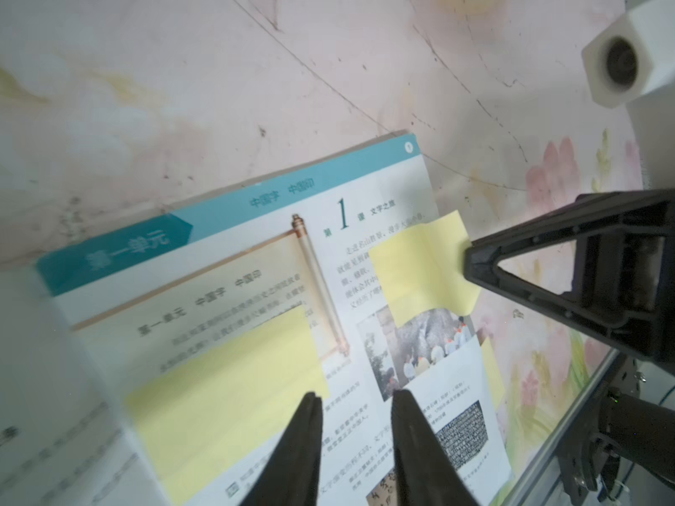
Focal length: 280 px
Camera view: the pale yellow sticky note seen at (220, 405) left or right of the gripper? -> left
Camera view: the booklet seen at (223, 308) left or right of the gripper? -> left
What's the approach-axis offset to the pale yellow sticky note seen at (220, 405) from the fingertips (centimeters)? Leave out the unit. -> 2.0
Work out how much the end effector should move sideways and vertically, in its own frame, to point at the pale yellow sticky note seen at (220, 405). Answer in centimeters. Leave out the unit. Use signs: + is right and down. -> -6.1, 2.6
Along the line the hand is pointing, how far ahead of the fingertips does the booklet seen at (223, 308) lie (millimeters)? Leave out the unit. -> 37
